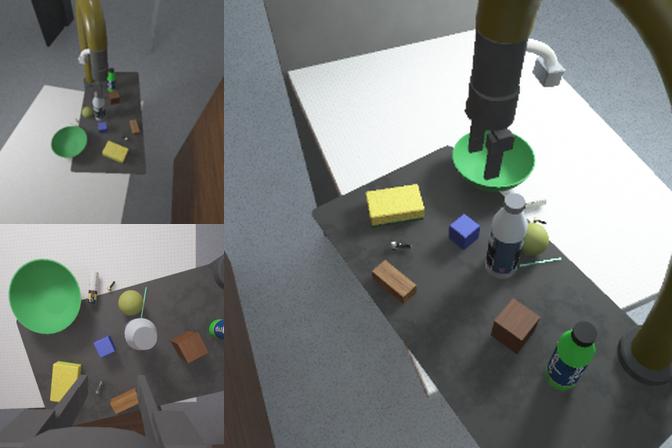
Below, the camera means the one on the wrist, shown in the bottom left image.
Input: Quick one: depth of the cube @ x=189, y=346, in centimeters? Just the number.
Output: 29.0
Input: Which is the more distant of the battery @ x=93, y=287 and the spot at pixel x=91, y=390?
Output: spot at pixel x=91, y=390
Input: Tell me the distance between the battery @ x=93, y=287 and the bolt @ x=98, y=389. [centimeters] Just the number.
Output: 25.2
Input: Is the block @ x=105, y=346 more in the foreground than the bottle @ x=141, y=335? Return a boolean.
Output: False
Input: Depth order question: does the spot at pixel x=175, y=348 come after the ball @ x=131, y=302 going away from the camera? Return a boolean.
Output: True
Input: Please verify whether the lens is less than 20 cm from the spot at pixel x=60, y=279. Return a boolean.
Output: False
